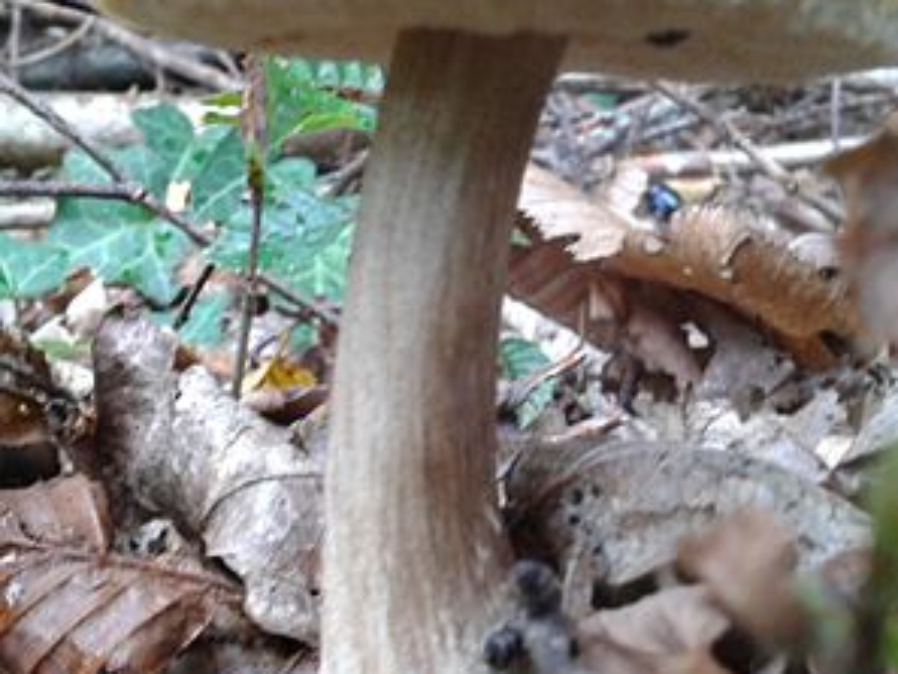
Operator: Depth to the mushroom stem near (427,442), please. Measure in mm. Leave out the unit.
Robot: 333
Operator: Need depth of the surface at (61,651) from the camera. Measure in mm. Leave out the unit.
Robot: 367
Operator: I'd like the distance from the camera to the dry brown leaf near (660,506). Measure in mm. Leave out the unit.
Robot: 347
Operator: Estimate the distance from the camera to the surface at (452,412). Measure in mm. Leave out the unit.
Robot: 335
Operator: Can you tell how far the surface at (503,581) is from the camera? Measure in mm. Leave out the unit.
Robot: 334
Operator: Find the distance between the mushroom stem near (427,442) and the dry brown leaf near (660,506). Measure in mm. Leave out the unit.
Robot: 36
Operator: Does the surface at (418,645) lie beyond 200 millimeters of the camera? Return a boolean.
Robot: True
